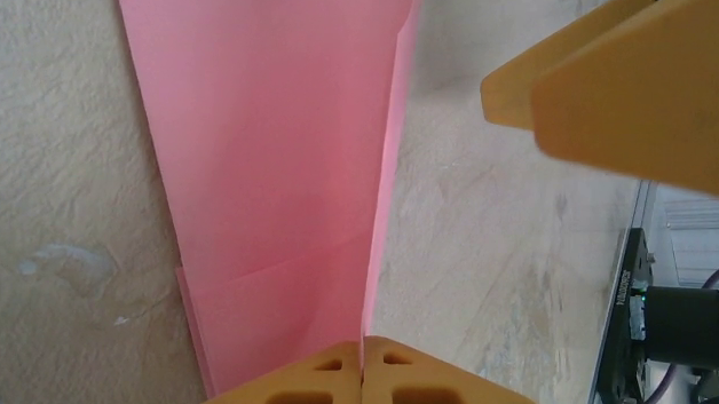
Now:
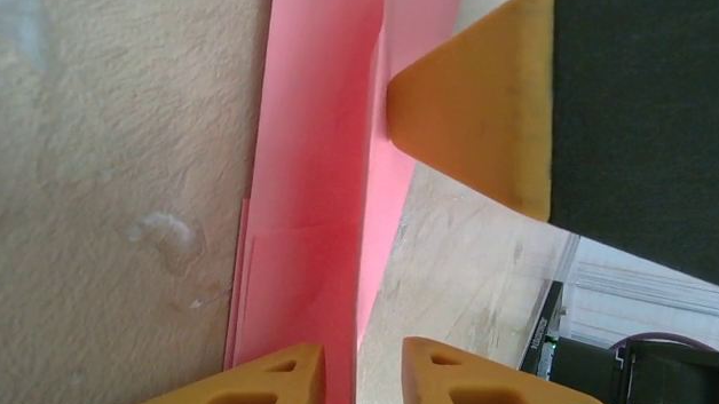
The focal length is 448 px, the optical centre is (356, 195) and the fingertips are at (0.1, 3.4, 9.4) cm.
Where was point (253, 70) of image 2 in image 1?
[128, 95]
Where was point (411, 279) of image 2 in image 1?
[405, 258]
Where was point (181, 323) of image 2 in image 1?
[108, 340]
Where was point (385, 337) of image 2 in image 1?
[385, 321]
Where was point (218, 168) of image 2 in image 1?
[111, 192]
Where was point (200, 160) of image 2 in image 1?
[88, 189]
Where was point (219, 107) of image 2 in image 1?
[95, 137]
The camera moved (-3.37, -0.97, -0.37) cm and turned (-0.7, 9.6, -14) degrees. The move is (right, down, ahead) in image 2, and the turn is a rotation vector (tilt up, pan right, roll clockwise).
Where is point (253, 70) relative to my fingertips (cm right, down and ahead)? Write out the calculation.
Match in image 1: (128, 95)
Lens distortion: small
Corrected for the turn = (128, 95) rotated by (0.7, -9.6, 14) degrees = (60, 11)
Disparity in x = 60 - 253 = -193 px
Pixels from centre = 60 - 356 = -296 px
Depth = (focal length * move right - pixels from centre * move ahead) / disparity = (448 * (-3.37) - (-296) * (-0.37)) / (-193) = (-1509.76 - 109.52) / (-193) = -1619.28 / (-193) = 8.4 cm
Right of the camera = (x - centre x) * depth / focal length = (253 - 356) * 8.4 / 448 = -1.9 cm
Down from the camera = (y - centre y) * depth / focal length = (70 - 195) * 8.4 / 448 = -2.3 cm
From the fingertips = (right, down, depth) - fingertips = (-1.9, -2.3, 8.4) - (0.1, 3.4, 9.4) = (-2.0, -5.7, -1.0) cm
Between the fingers? no
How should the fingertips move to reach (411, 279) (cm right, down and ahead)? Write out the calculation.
Match in image 1: (405, 258)
Lens distortion: small
Corrected for the turn = (405, 258) rotated by (0.7, -9.6, 14) degrees = (314, 253)
Disparity in x = 314 - 411 = -97 px
Pixels from centre = 314 - 356 = -42 px
Depth = (focal length * move right - pixels from centre * move ahead) / disparity = (448 * (-3.37) - (-42) * (-0.37)) / (-97) = (-1509.76 - 15.54) / (-97) = -1525.3 / (-97) = 15.7 cm
Right of the camera = (x - centre x) * depth / focal length = (411 - 356) * 15.7 / 448 = 1.9 cm
Down from the camera = (y - centre y) * depth / focal length = (279 - 195) * 15.7 / 448 = 2.9 cm
From the fingertips = (right, down, depth) - fingertips = (1.9, 2.9, 15.7) - (0.1, 3.4, 9.4) = (1.8, -0.5, 6.3) cm
Between the fingers? no
